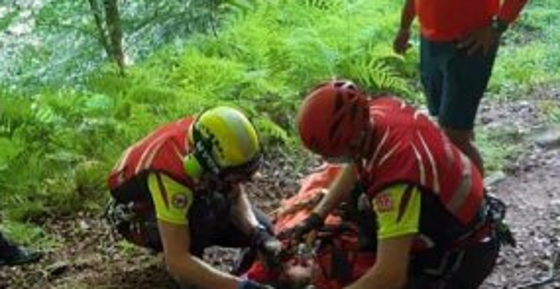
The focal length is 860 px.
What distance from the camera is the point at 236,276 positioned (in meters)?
4.63

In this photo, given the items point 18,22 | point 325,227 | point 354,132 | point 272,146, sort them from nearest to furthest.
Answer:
point 354,132
point 325,227
point 272,146
point 18,22

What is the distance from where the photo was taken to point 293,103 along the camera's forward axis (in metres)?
7.95

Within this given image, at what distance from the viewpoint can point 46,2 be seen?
952 cm

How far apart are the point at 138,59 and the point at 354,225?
21.4 ft

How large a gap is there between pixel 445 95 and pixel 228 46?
3.84 metres

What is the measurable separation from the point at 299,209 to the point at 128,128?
236 cm

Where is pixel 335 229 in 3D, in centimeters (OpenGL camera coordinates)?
(29, -45, -466)

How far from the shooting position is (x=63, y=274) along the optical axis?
514cm

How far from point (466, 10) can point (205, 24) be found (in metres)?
6.09

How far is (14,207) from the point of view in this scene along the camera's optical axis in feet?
20.4

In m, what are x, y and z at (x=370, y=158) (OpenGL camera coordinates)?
(0.41, -0.06, -3.99)

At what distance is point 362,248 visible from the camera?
174 inches

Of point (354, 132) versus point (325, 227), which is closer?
point (354, 132)

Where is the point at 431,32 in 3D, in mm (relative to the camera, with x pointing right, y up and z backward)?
(891, 668, -5221)

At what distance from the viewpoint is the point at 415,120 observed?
161 inches

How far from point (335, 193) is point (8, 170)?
294 cm

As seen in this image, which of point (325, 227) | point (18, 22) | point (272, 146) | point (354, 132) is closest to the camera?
point (354, 132)

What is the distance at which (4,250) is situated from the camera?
5.16 meters

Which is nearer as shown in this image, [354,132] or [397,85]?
[354,132]

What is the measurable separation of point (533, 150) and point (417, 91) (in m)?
1.67

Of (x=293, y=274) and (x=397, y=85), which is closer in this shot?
(x=293, y=274)

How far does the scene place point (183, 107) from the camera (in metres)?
7.41
